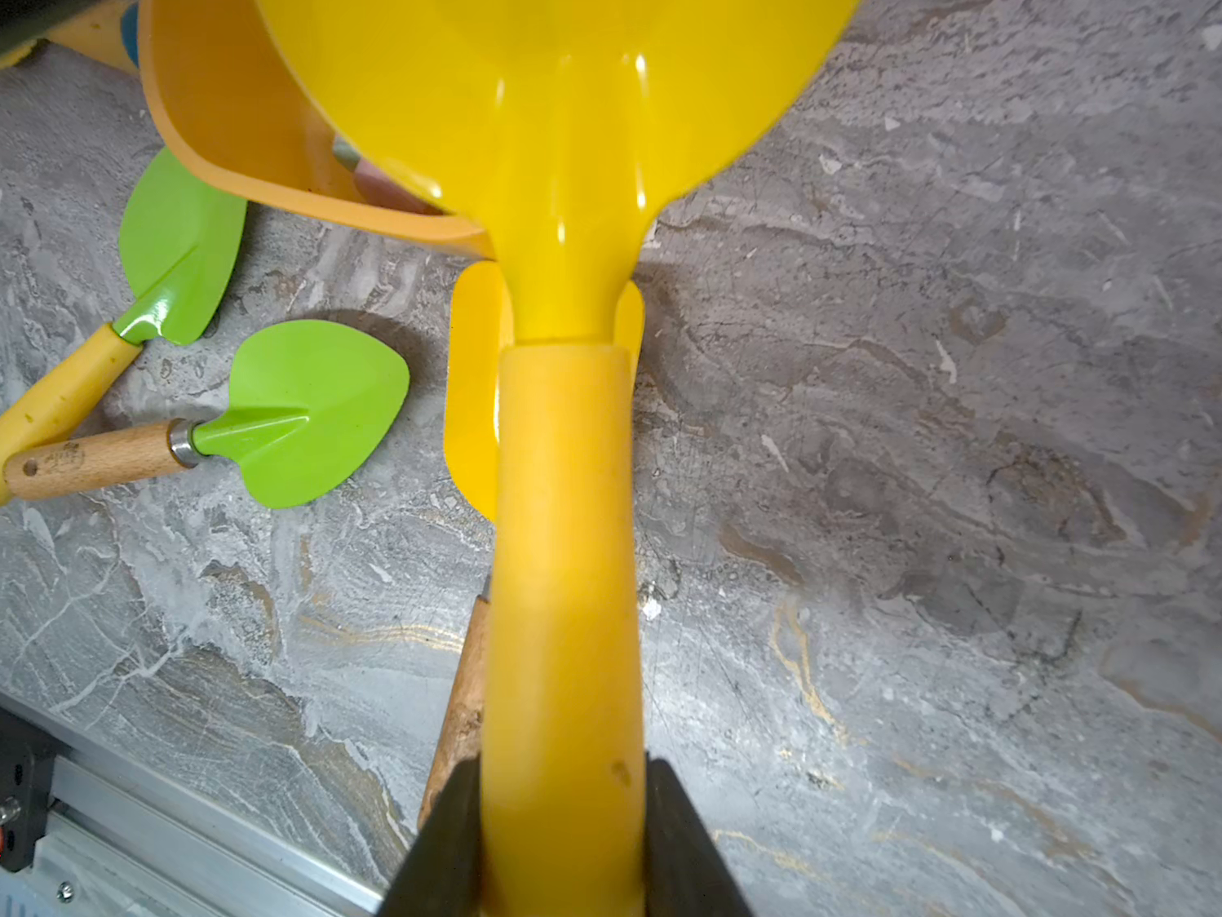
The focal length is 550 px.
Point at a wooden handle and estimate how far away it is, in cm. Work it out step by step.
Location: (117, 457)
Opposite edges: (4, 479), (170, 447)
Apparent span = √((170 − 4)² + (479 − 447)²) = 169 px
True span ≈ 7.7 cm
Depth = focal length × true span / apparent span = 550 × 7.7 / 169 = 25.1 cm
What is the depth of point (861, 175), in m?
0.174
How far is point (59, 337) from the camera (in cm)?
28.5
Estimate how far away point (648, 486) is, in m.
0.196
